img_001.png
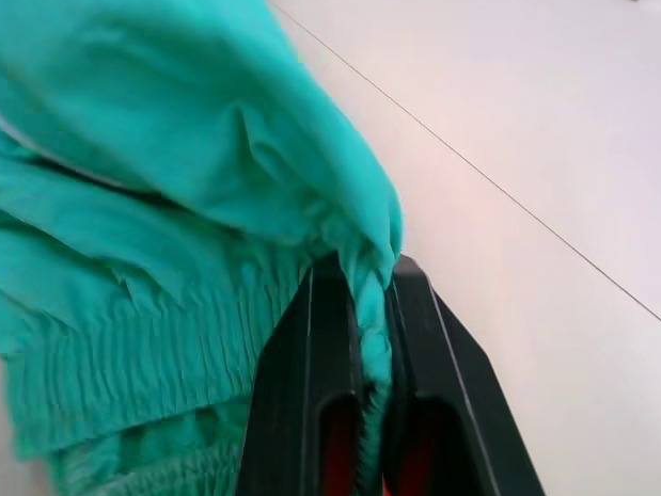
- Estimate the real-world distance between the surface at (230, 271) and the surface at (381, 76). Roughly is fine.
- I'd say 8 inches.
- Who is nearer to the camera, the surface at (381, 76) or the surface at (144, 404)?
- The surface at (144, 404) is closer.
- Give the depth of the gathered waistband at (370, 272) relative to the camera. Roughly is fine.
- It's roughly 3 inches from the lens.
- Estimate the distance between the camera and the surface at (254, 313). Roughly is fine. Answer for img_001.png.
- That's 4 inches.
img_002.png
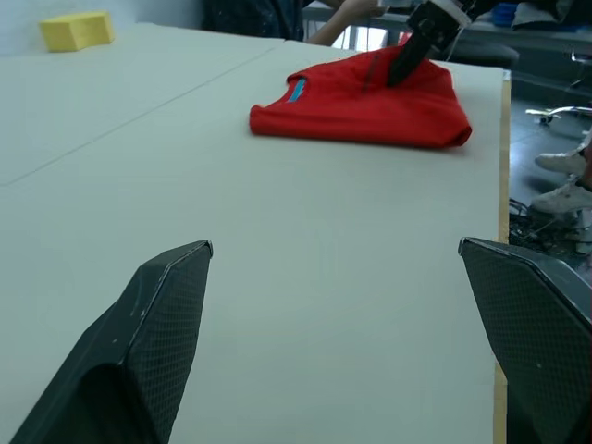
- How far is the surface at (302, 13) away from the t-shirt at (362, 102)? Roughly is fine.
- I get 30 inches.
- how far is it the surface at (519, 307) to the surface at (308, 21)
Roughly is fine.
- About 44 inches, straight-line.
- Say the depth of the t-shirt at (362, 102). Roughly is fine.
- Maybe 16 inches.
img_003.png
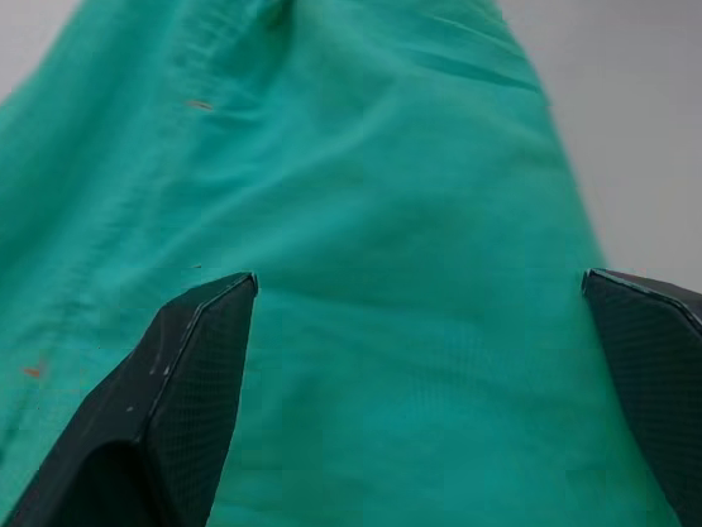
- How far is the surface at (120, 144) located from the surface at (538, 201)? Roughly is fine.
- approx 5 inches
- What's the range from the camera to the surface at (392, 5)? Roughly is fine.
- 6 inches from the camera.
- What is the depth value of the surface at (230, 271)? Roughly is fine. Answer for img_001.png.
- The surface at (230, 271) sits about 4 inches away.
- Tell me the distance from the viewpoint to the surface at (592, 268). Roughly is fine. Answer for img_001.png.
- I'd say 8 inches.
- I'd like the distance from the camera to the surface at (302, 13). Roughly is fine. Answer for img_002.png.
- It's 40 inches away.
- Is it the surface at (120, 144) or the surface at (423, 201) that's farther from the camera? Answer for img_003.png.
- the surface at (120, 144)
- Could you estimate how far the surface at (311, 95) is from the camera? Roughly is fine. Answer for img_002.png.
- That's 17 inches.
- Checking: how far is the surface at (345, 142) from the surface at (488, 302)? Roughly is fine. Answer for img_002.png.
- approx 11 inches
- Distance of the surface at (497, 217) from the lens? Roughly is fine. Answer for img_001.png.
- 8 inches from the camera.
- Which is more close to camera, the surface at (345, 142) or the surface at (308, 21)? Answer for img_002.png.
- Pretty sure it's the surface at (345, 142).
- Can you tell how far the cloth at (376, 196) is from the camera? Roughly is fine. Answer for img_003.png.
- Close to 5 inches.
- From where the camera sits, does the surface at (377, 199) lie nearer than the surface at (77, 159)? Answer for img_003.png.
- Yes.
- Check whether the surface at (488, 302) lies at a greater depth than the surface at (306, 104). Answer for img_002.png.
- No.
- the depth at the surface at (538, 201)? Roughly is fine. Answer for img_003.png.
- Estimated at 4 inches.
